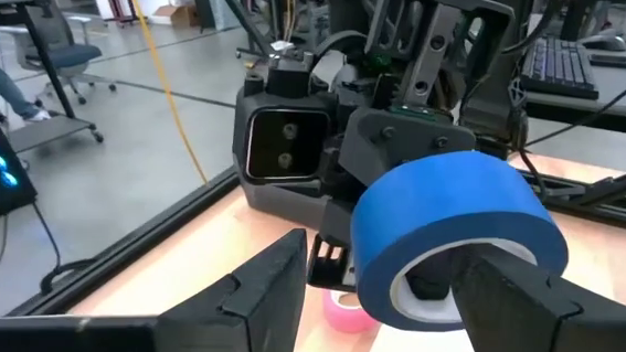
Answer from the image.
Would it be correct to say the red tape roll at pixel (350, 319) sits farther from the lens than the blue tape roll at pixel (453, 200)? Answer: yes
Suppose you skip the red tape roll at pixel (350, 319) except when it is nearer the camera than the blue tape roll at pixel (453, 200). Do you skip the red tape roll at pixel (350, 319)? Answer: yes
Once the picture is given a quarter turn to the left, is the blue tape roll at pixel (453, 200) positioned higher or lower than the red tape roll at pixel (350, 319)? Answer: higher
To crop away whatever lies beyond the red tape roll at pixel (350, 319), on the side opposite the blue tape roll at pixel (453, 200), which edge of the image would you trim, right or left? Answer: left
